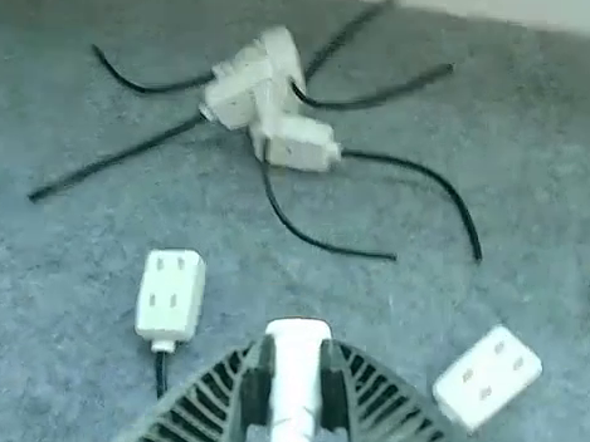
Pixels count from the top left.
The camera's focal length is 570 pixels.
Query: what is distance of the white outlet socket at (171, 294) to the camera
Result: 31.5 cm
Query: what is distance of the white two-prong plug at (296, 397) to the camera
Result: 11.5 cm
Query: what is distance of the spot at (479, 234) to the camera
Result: 33.5 cm
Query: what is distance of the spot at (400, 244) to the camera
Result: 33.8 cm
